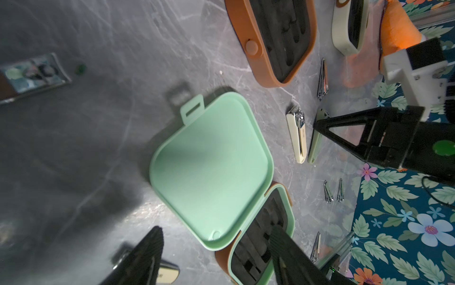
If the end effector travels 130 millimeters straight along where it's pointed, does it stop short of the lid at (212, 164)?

no

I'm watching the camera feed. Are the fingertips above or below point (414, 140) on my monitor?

below

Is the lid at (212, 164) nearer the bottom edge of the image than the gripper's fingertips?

no

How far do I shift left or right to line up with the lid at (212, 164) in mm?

left by 7 millimeters

